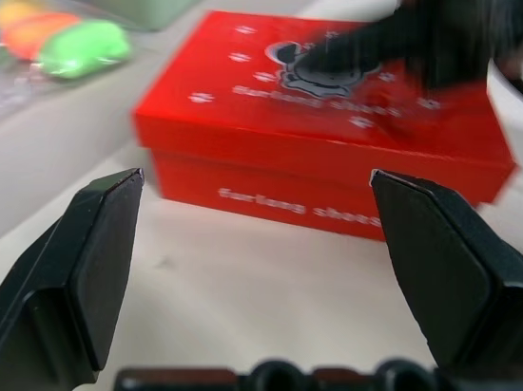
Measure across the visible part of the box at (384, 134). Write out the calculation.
Real span: about 18.6 cm
Endpoints: (150, 90), (512, 159)
Span in the image = sqrt((512 - 150)^2 + (159 - 90)^2) = 369 px
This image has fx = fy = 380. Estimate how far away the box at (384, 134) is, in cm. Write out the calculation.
Distance from the camera = focal length * real span / span in the image = 380 * 18.6 / 369 = 19.2 cm
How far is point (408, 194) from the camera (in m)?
0.084
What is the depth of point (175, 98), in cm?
21.1
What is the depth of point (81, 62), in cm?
35.5
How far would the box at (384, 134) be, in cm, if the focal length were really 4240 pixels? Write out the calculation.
Distance from the camera = focal length * real span / span in the image = 4240 * 18.6 / 369 = 213.7 cm
